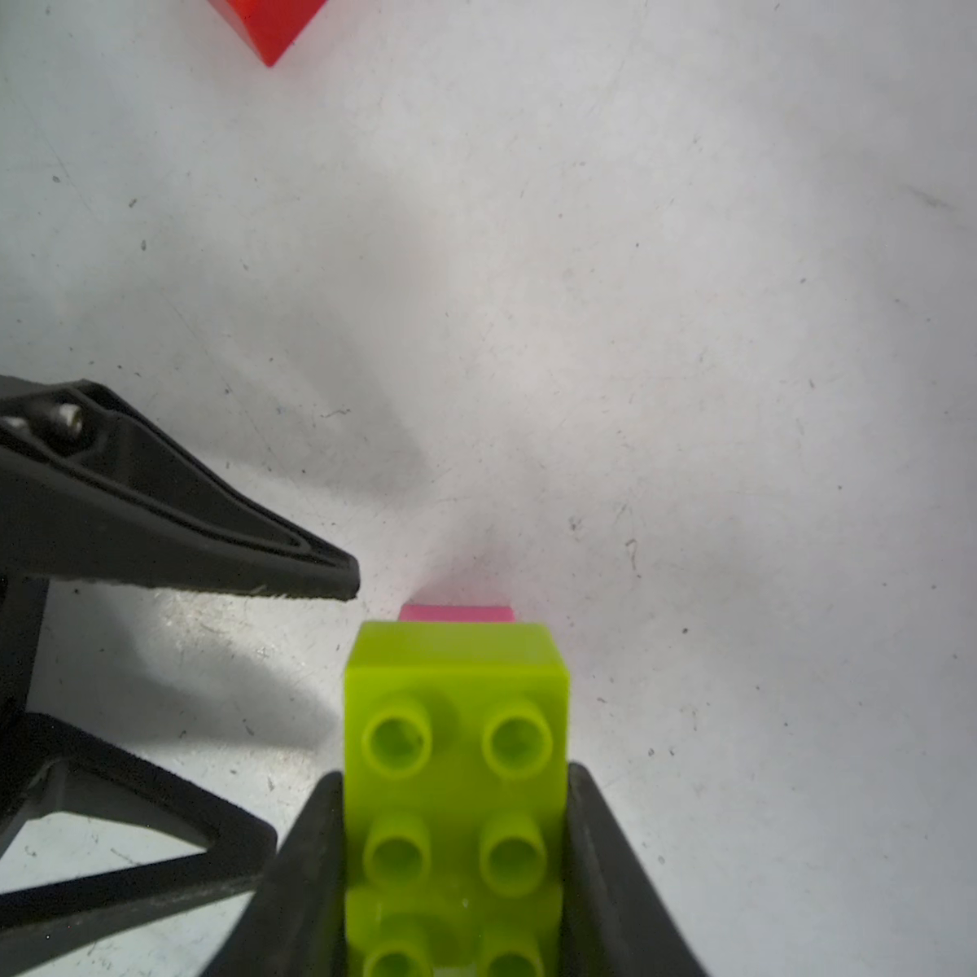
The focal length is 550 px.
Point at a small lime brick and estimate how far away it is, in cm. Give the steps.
Pixel: (458, 694)
Edges: (344, 799), (564, 799)
Size in the image = 564 - 344 = 220 px
Real size ~ 3.1 cm
Depth = focal length * real size / size in the image = 550 * 3.1 / 220 = 7.8 cm
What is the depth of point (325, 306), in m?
0.143
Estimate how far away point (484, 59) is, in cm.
13.6
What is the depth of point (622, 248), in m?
0.141
